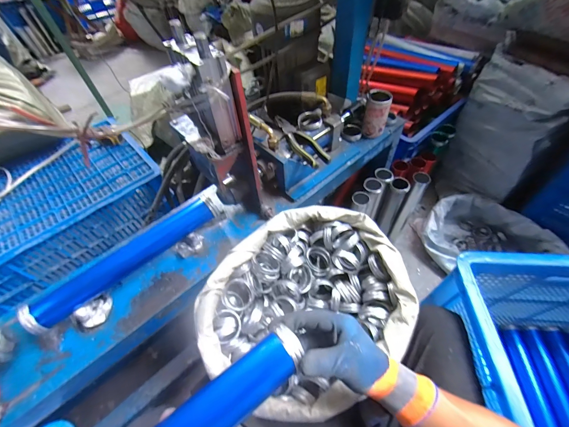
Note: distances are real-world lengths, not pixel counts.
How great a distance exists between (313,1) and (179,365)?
1.030 meters

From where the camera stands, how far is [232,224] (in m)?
0.604

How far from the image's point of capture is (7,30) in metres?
1.727

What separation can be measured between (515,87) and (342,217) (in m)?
0.730

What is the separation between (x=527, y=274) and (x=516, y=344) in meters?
0.369

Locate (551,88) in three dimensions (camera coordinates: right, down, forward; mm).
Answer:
(760, -355, 755)

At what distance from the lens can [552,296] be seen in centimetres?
63.7

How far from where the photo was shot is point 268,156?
58.1 cm

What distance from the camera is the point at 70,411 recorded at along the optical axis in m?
0.753

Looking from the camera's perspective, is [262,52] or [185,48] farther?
[262,52]

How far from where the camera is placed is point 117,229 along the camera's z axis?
90.0 cm

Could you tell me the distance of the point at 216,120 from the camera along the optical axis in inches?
15.58

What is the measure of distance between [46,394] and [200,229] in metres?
0.357

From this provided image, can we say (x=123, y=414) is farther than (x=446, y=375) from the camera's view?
Yes

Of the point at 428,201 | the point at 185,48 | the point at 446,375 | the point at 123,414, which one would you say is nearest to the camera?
the point at 185,48

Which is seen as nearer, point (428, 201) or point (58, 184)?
point (58, 184)

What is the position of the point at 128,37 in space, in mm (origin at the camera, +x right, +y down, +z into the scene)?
(-1254, -1413, 2128)

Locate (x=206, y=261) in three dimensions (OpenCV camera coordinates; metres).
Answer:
(-0.162, 0.100, 0.550)

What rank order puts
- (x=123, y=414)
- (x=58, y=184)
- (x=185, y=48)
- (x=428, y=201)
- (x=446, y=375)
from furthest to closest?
1. (x=428, y=201)
2. (x=58, y=184)
3. (x=123, y=414)
4. (x=446, y=375)
5. (x=185, y=48)

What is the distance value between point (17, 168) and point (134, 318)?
2.642 feet

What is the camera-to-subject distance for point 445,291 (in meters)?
0.590

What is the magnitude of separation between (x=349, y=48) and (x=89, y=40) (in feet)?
7.612

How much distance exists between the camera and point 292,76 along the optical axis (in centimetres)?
74.4
